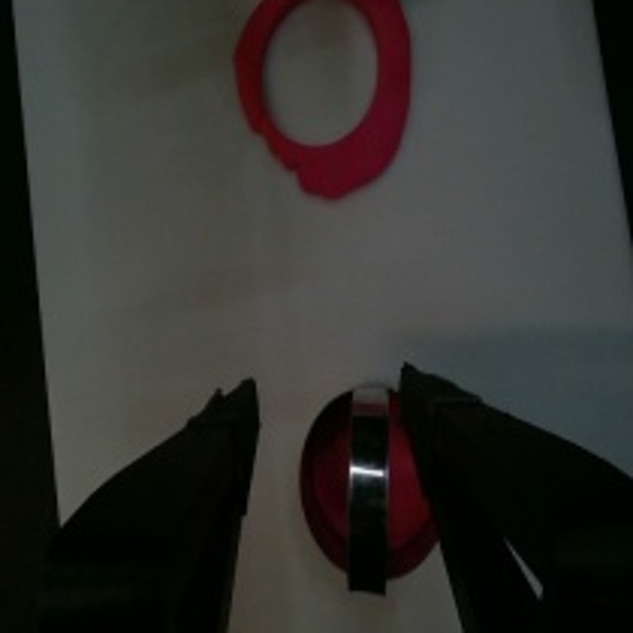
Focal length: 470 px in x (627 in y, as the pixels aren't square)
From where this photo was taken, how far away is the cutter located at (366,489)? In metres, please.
0.140 m

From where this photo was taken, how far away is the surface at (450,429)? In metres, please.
0.107 m

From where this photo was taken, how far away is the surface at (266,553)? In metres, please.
0.207 m

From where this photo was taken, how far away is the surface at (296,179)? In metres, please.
0.219 m

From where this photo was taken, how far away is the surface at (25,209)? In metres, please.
0.233 m

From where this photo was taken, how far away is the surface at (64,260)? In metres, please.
0.228 m

